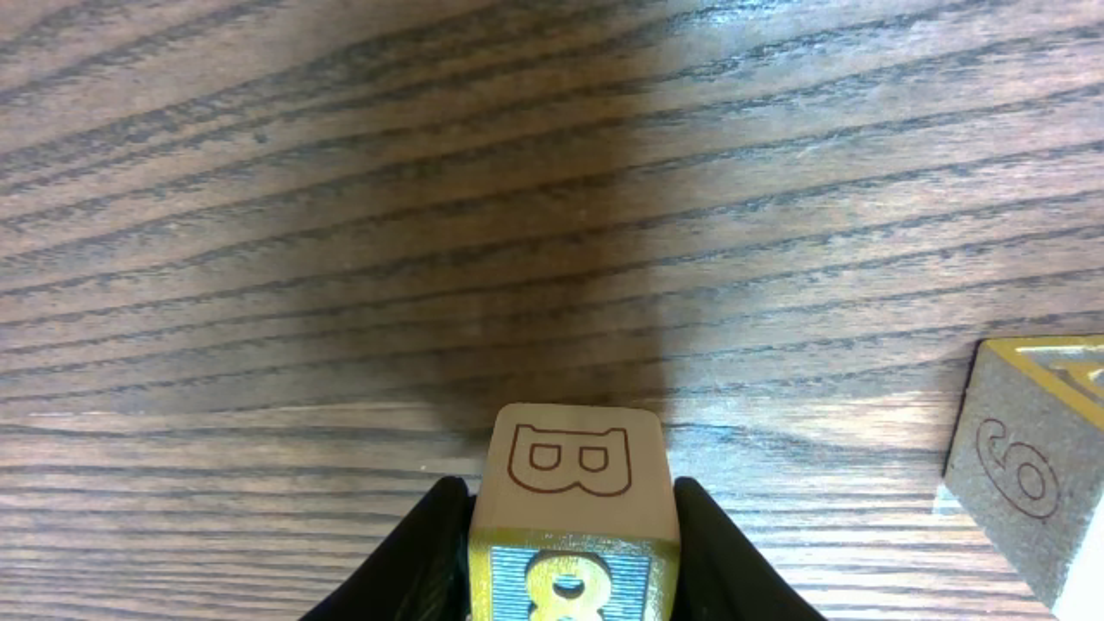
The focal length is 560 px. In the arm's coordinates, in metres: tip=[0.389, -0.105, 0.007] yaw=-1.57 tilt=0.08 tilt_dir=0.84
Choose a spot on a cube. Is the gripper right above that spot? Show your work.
Cube: pixel (573, 542)
Spot straight below the gripper: (547, 509)
Offset right in the image ≈ 0.005 m
Offset up in the image ≈ 0.012 m, after correcting for the viewing angle (in raw pixels, the point is below the landing spot)
Image right, in the arm's axes = (cos(yaw), sin(yaw)) = (cos(-1.57), sin(-1.57)) = (0.001, -1.000)
Image up, in the arm's axes = (-sin(yaw), cos(yaw)) = (1.000, 0.001)
Move = offset right × image right + offset up × image up = 0.005 × (0.001, -1.000) + 0.012 × (1.000, 0.001) = (0.012, -0.005) m
Goal = tip + move = (0.389, -0.105) + (0.012, -0.005) = (0.401, -0.110) m
Length of the move = √(0.012² + (-0.005)²) = 0.013 m
Lined up (within 0.02 m)? 0.013 < 0.02, so yes
